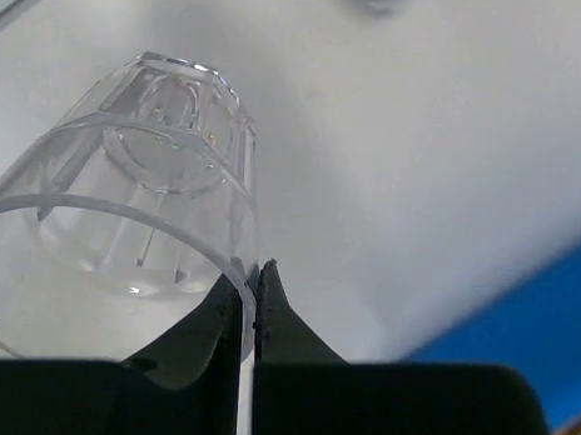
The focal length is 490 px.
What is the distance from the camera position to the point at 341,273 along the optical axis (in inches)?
16.46

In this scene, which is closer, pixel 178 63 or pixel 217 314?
pixel 217 314

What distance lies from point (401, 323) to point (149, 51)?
0.313m

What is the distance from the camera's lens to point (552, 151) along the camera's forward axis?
1.331 feet

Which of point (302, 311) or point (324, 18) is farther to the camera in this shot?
point (302, 311)

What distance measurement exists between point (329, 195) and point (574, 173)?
0.693ft

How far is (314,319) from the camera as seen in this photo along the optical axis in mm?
434

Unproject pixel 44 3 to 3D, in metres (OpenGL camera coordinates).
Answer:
(-0.152, 0.133, -0.295)

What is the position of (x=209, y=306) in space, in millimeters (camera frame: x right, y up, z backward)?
(-17, -19, -102)

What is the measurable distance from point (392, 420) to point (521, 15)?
39.1 centimetres

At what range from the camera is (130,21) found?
1.005 ft

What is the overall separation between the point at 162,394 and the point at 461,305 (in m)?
0.452

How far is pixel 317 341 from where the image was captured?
0.085 m

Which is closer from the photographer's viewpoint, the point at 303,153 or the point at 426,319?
the point at 303,153

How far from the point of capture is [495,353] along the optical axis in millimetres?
421

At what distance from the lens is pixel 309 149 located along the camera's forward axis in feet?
1.200

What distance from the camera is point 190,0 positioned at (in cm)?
30.8
